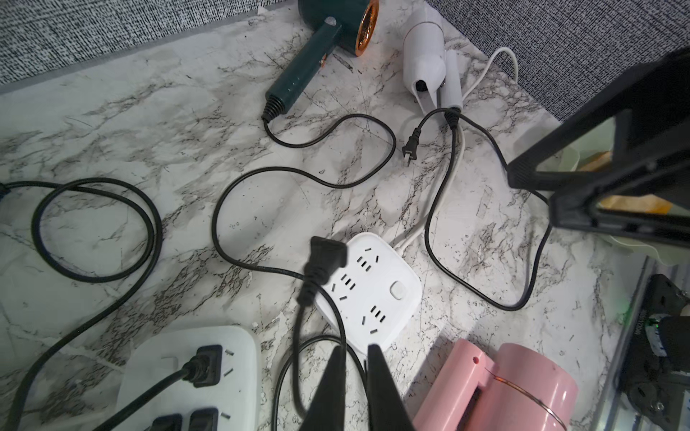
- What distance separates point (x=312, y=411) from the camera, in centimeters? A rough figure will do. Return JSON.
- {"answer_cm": 6}
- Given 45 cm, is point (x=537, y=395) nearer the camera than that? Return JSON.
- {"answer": true}
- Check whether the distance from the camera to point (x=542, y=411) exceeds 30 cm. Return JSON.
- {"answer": false}
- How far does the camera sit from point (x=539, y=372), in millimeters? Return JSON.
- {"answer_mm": 218}
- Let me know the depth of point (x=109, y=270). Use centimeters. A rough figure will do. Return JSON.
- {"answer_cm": 22}
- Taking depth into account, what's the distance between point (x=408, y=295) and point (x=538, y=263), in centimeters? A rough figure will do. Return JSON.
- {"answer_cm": 20}
